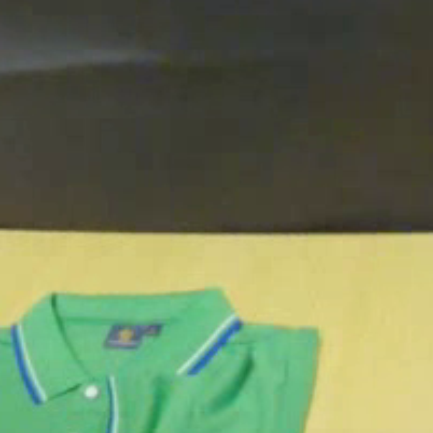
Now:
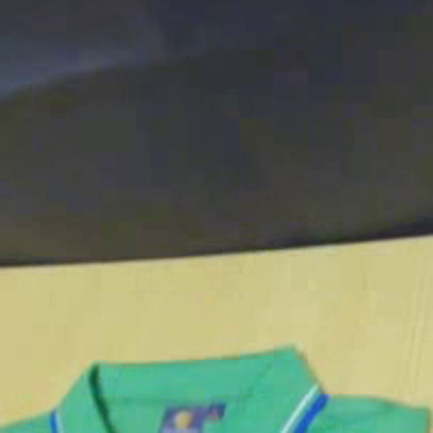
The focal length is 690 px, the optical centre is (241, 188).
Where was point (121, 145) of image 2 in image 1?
[108, 126]
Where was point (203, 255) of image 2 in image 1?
[141, 230]
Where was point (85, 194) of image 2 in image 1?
[62, 165]
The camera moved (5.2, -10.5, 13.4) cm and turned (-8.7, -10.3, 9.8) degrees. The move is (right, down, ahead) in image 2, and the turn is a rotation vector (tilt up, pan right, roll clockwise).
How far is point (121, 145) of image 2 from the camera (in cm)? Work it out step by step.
In image 1: (108, 126)
Lens distortion: too large to triangulate
Depth: about 44.3 cm
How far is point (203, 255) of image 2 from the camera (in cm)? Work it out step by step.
In image 1: (141, 230)
Lens distortion: too large to triangulate
Depth: about 51.8 cm
